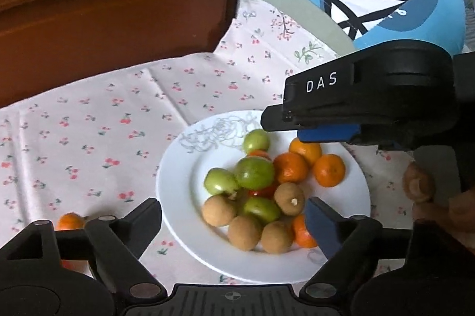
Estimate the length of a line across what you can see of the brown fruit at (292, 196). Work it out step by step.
Actual size ≈ 2.5 cm
Edge pixels: (279, 206), (302, 190)
Apparent size = sqrt((302 - 279)^2 + (206 - 190)^2) = 28 px
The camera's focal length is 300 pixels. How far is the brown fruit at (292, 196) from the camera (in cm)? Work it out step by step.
Depth = focal length * actual size / apparent size = 300 * 2.5 / 28 = 26.8 cm
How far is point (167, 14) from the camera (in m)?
0.40
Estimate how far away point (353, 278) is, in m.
0.06
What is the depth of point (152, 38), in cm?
41.1
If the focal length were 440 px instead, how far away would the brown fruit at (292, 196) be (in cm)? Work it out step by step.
Depth = focal length * actual size / apparent size = 440 * 2.5 / 28 = 39.3 cm
